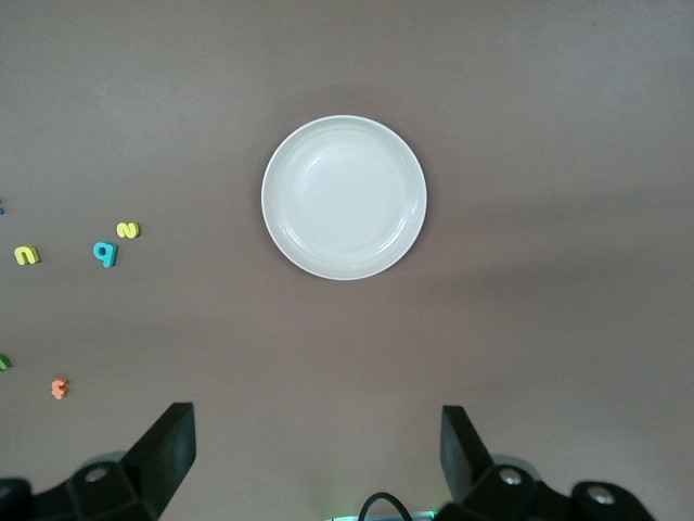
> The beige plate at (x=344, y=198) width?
Best guess: 20.2 cm.
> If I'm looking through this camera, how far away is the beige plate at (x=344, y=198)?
That's 52.4 cm.
